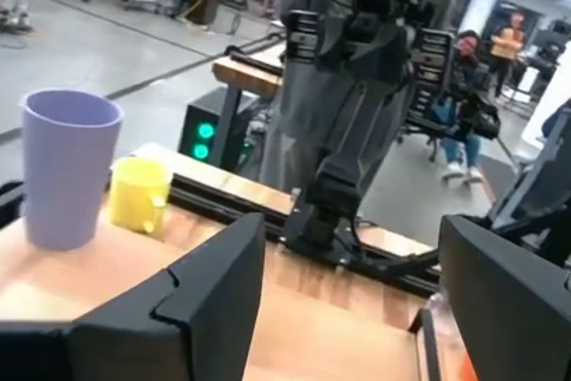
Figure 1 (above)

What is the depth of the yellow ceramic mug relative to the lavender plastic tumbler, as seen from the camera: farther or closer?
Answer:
farther
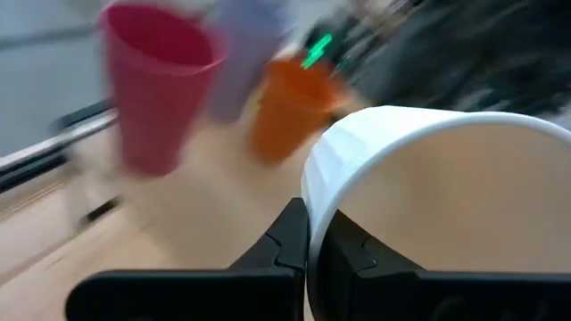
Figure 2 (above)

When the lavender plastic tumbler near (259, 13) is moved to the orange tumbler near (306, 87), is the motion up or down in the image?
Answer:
down
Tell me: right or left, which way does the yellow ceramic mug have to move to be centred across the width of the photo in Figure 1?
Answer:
right
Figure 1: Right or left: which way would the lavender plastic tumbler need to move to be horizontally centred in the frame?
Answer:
right
